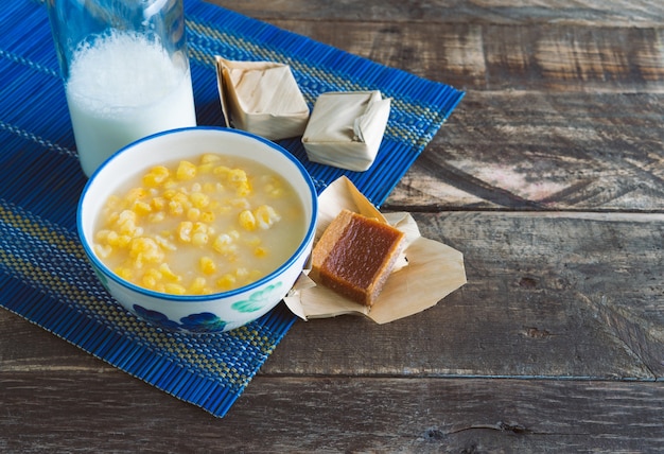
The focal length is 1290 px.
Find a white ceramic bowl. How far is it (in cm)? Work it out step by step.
Position in the image: (197, 304)
Edges: (132, 143), (261, 315)
Apparent span = sqrt((261 - 132)^2 + (315 - 143)^2) = 215 px
Real span ≈ 12.4 cm
Distance from the camera = focal length * real span / apparent span = 1290 * 12.4 / 215 = 74.4 cm
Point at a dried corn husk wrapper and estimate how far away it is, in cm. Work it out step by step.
Position in the image: (405, 277)
Edges: (303, 273), (465, 275)
Apparent span = sqrt((465 - 303)^2 + (275 - 273)^2) = 162 px
Real span ≈ 9.9 cm
Distance from the camera = focal length * real span / apparent span = 1290 * 9.9 / 162 = 78.8 cm
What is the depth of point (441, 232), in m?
0.829
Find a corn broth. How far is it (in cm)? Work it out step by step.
Position in the image: (199, 226)
Edges: (95, 239), (303, 211)
Apparent span = sqrt((303 - 95)^2 + (239 - 211)^2) = 210 px
Real span ≈ 12.4 cm
Distance from the camera = focal length * real span / apparent span = 1290 * 12.4 / 210 = 76.2 cm
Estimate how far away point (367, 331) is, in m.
0.769
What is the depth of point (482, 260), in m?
0.813
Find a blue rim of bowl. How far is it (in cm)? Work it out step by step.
Position in the image: (208, 296)
Edges: (79, 237), (316, 203)
Apparent span = sqrt((316 - 79)^2 + (237 - 203)^2) = 239 px
Real span ≈ 13.8 cm
Distance from the camera = focal length * real span / apparent span = 1290 * 13.8 / 239 = 74.5 cm
